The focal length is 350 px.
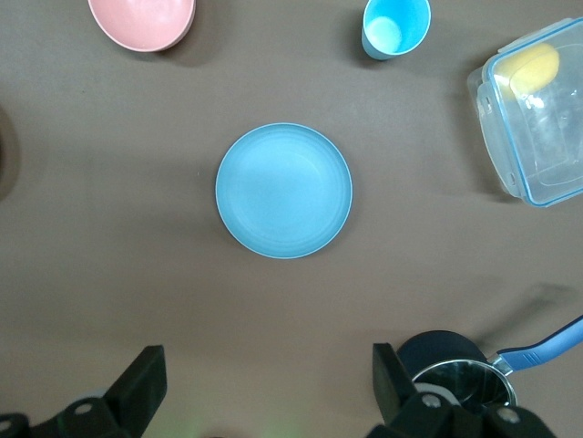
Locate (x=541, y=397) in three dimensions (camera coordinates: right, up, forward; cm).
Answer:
(42.3, -30.1, 59.6)

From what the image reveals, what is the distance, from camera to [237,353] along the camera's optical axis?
60.1 centimetres

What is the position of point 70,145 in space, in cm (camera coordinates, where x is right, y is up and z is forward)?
(-33.9, 11.4, 53.0)

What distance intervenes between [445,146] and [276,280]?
327 millimetres

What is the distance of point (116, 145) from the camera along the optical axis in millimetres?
528

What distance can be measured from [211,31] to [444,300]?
536 mm

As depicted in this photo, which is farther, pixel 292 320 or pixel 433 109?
pixel 292 320

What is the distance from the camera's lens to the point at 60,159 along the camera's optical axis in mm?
535

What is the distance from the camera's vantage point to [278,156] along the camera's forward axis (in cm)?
51.8

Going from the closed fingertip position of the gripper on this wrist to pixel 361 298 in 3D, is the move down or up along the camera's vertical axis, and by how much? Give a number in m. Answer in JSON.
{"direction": "down", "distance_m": 0.067}

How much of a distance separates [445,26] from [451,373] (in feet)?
1.59

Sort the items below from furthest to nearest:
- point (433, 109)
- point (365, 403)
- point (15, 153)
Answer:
point (365, 403) > point (15, 153) > point (433, 109)

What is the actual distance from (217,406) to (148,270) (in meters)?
0.28

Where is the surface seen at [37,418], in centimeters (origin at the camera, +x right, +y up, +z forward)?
(-47.0, -36.3, 64.2)

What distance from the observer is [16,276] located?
581 mm

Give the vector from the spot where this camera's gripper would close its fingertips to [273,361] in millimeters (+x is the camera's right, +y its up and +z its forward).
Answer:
(-23, -182, 438)

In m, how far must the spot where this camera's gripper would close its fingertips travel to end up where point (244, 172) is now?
0.39

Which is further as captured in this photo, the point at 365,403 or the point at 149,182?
the point at 365,403

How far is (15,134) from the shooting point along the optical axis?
1.736 feet

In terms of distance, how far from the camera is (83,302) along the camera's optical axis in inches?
23.17

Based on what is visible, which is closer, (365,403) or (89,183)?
(89,183)

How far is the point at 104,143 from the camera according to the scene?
528 millimetres

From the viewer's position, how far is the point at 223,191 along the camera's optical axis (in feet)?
1.73

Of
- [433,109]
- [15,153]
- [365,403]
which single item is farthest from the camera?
[365,403]

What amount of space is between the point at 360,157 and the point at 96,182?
406 millimetres

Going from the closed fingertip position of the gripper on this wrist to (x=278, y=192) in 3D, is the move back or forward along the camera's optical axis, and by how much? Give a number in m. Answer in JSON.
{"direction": "forward", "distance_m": 0.367}
